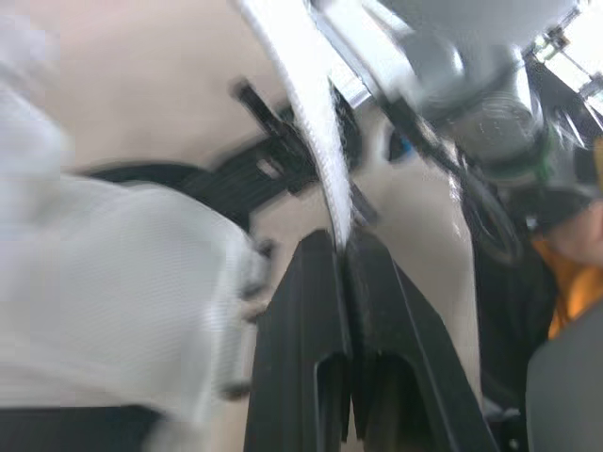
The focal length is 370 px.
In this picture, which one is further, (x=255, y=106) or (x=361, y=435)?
(x=255, y=106)

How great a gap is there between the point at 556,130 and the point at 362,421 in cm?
27.8

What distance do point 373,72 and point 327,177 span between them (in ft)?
0.295

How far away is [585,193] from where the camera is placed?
29.6 cm

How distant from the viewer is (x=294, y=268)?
72 mm

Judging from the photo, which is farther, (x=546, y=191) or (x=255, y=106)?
(x=546, y=191)

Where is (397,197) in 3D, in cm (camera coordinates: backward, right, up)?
(-36.3, 9.2, 2.6)

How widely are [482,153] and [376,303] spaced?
0.235m

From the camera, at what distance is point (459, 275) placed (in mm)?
354

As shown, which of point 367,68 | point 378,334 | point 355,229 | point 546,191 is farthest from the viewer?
point 546,191

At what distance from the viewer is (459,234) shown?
0.397 metres

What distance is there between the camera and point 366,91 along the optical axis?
15.2 centimetres

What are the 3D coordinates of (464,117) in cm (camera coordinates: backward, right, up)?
(-22.4, 9.8, 6.5)

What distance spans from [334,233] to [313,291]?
0.019 meters

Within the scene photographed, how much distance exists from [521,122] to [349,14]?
146 mm

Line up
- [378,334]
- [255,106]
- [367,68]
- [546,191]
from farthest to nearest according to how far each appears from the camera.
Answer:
[546,191], [255,106], [367,68], [378,334]

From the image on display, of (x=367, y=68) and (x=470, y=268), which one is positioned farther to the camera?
(x=470, y=268)

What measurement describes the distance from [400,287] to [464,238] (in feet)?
1.214

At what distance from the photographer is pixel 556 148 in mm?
266

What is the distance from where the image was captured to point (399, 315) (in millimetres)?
62

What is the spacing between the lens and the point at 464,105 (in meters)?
0.214

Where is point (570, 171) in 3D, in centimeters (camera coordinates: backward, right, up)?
(-28.3, 20.6, 4.0)

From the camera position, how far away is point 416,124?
0.535 ft
